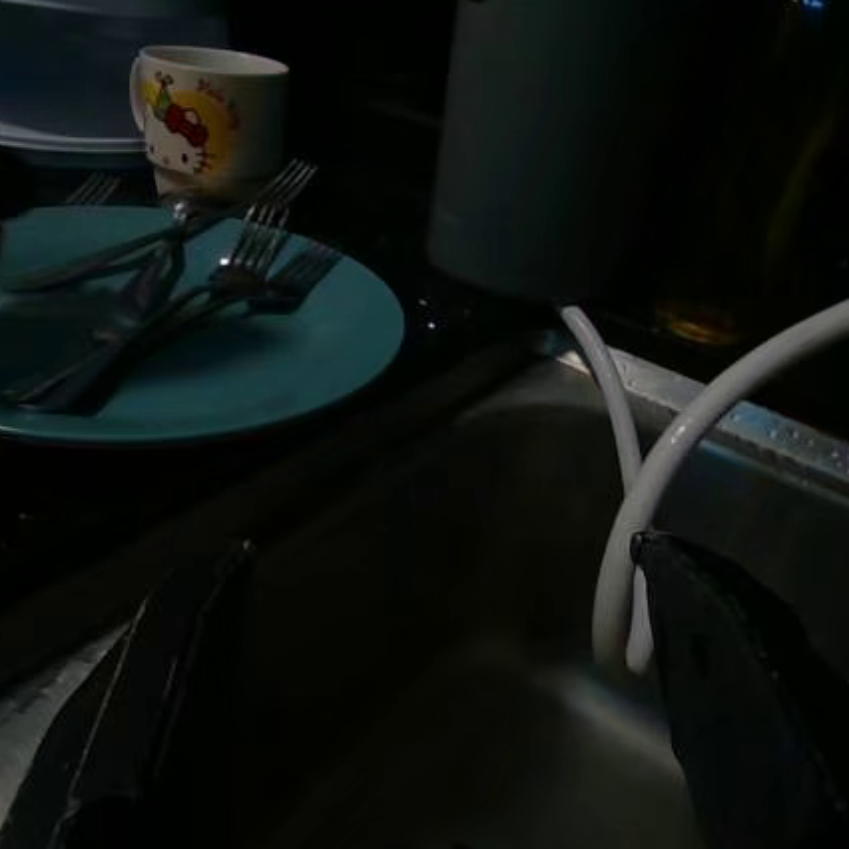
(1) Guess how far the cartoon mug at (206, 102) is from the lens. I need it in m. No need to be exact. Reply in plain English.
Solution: The distance from the camera to the cartoon mug at (206, 102) is 0.44 m.
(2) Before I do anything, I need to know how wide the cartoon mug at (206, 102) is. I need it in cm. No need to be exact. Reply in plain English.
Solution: The real-world width of the cartoon mug at (206, 102) is close to 9 cm.
